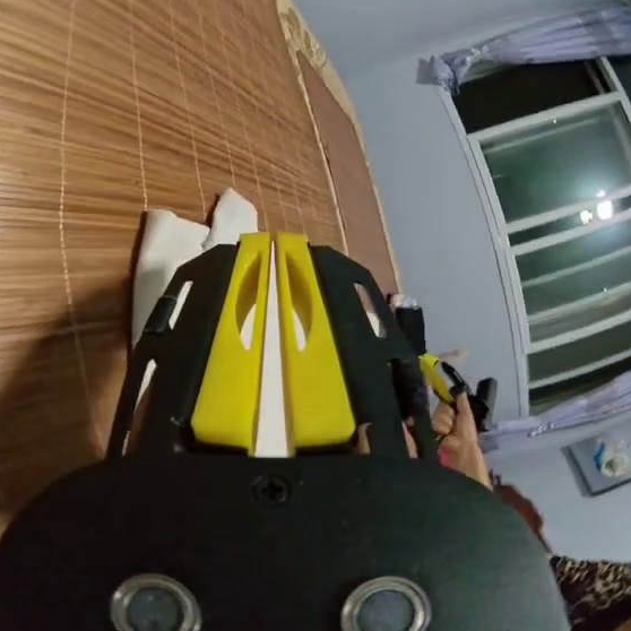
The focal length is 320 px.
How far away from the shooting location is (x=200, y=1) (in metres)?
0.30

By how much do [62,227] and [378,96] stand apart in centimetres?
266.9

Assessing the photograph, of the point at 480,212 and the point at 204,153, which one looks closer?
the point at 204,153

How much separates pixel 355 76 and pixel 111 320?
9.217 feet

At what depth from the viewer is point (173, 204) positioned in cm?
24.4

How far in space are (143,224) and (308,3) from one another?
2.10m

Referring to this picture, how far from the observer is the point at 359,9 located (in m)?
1.42

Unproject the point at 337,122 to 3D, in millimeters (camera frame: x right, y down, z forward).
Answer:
(92, -649, 962)

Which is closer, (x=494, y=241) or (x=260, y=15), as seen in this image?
(x=260, y=15)

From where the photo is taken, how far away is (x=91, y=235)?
0.558ft

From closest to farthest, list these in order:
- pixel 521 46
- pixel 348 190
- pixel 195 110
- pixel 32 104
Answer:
1. pixel 32 104
2. pixel 195 110
3. pixel 348 190
4. pixel 521 46

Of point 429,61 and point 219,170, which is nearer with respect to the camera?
point 219,170

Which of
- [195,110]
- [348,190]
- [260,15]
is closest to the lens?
[195,110]

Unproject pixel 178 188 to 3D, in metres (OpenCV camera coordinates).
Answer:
(-0.123, -0.111, 0.251)

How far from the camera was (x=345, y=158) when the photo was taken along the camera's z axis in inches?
36.87

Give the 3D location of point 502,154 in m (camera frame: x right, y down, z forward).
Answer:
(1.477, -1.127, 2.019)

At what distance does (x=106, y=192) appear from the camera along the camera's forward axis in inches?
7.15

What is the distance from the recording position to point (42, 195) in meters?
0.14

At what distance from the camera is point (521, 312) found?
2.11m

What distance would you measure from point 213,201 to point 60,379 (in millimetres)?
221

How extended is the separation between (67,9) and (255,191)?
0.29m

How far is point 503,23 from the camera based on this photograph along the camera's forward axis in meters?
1.57

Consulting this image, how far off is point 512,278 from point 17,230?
2.53 m
